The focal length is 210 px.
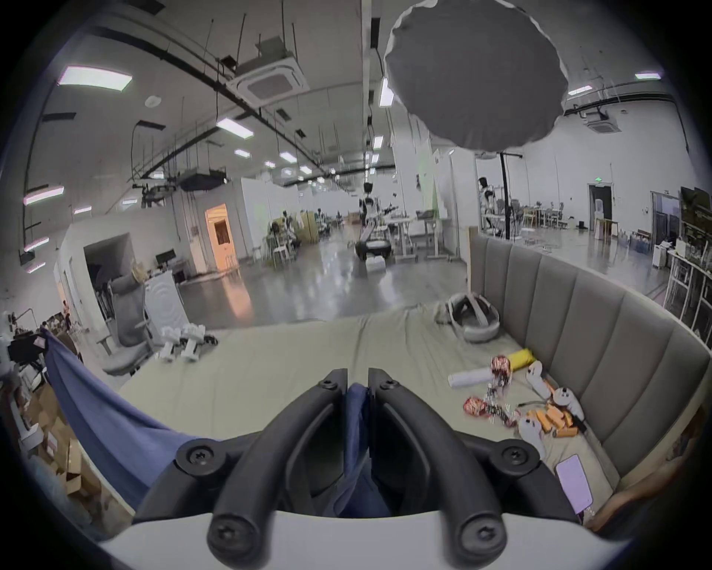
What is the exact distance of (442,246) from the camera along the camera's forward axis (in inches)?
167.71

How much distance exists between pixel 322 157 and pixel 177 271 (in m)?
6.969

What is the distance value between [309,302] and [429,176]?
3092 millimetres

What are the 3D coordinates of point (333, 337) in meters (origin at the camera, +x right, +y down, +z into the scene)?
(-0.108, 0.241, 0.966)

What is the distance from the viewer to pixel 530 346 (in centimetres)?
56.1

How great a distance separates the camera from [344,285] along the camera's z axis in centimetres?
320.1

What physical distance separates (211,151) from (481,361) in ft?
28.851

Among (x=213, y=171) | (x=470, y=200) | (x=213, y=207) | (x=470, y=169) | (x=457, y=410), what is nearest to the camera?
(x=457, y=410)

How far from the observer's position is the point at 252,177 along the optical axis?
6643 millimetres

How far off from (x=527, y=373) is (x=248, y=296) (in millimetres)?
3854

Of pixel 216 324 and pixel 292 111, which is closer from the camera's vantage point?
pixel 216 324

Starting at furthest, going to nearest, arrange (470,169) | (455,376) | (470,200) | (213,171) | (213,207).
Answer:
(213,207) > (213,171) > (470,200) > (470,169) > (455,376)

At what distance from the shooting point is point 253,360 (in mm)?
855

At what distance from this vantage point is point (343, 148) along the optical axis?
727.0 cm

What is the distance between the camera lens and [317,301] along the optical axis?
9.116ft

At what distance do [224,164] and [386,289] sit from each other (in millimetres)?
7437

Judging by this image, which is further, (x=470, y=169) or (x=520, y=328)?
(x=470, y=169)

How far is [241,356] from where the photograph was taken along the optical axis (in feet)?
2.900

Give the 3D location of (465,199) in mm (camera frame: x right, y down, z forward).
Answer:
(1549, -1213, 2577)

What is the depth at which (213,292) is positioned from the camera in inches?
162.33

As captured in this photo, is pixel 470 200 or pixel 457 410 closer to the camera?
pixel 457 410

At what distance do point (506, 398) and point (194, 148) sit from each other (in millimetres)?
8873

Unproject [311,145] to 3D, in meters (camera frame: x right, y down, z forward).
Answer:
(-1.790, -5.628, 7.189)
